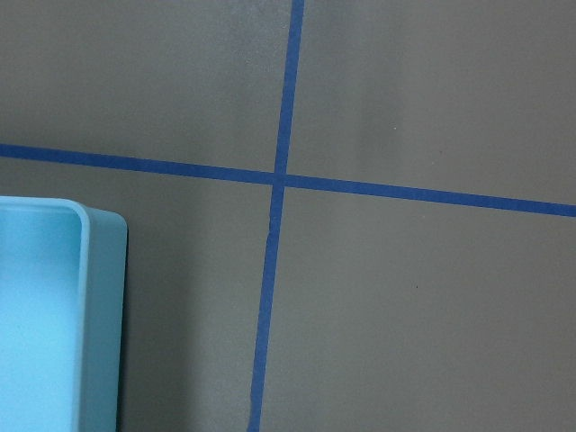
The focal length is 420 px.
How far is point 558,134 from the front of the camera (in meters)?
0.365

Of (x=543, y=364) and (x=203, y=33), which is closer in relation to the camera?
(x=203, y=33)

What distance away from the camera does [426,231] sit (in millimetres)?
358

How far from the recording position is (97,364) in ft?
0.890

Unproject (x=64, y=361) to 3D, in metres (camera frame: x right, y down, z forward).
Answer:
(-0.179, 0.118, 0.331)

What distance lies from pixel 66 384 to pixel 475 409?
346 mm

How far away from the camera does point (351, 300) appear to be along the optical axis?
35.4cm

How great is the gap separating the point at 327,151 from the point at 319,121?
1.01 inches

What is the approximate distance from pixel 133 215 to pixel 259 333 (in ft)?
0.468

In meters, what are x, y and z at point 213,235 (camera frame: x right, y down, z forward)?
(-0.062, 0.017, 0.344)

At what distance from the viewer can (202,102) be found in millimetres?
341

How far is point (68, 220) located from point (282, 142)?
7.19 inches

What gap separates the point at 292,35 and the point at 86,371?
0.952ft

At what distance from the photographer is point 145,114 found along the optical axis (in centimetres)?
33.8

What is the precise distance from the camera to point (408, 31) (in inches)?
13.89

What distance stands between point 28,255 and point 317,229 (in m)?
0.233

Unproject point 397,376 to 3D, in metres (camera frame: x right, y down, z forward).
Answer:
(0.094, 0.140, 0.358)

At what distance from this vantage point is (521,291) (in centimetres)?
36.5

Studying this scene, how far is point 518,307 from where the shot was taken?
36.5cm
